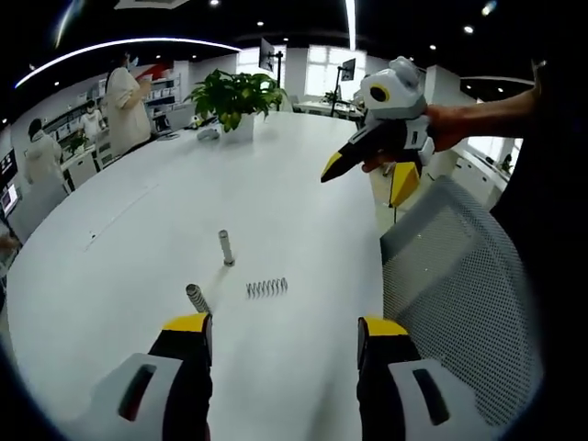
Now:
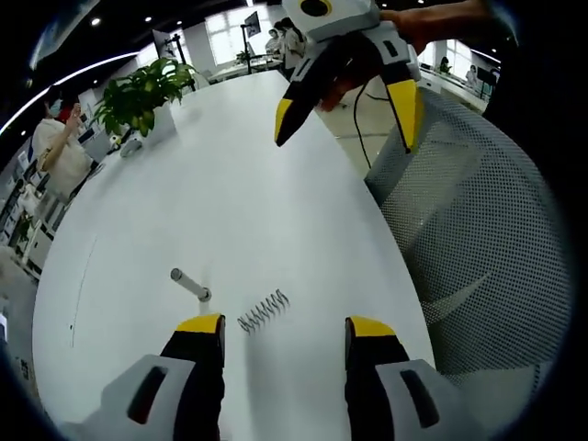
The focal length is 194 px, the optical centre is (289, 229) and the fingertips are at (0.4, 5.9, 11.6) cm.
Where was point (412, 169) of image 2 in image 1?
[418, 241]
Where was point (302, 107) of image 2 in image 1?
[347, 162]
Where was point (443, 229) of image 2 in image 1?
[433, 301]
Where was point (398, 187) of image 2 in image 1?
[404, 253]
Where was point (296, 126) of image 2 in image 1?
[337, 174]
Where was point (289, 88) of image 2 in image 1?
[344, 146]
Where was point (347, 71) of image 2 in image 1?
[391, 147]
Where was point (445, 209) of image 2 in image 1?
[437, 285]
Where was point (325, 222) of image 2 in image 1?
[337, 254]
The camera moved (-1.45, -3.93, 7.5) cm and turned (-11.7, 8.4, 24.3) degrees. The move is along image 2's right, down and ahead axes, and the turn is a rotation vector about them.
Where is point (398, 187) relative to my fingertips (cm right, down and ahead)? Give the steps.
In image 1: (404, 253)
Lens distortion: too large to triangulate
Depth by eye ≈ 23.4 cm
Right of the camera ≈ 15.1 cm
Down from the camera ≈ -5.7 cm
Offset = (right, down, depth) − fingertips = (15.1, -5.7, 23.4) − (0.4, 5.9, 11.6) = (14.7, -11.6, 11.8) cm
Between the fingers? no
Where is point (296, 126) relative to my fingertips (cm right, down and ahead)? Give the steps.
In image 1: (337, 174)
Lens distortion: too large to triangulate
Depth by eye ≈ 16.9 cm
Right of the camera ≈ 0.7 cm
Down from the camera ≈ -10.0 cm
Offset = (right, down, depth) − fingertips = (0.7, -10.0, 16.9) − (0.4, 5.9, 11.6) = (0.3, -15.9, 5.3) cm
Between the fingers? no
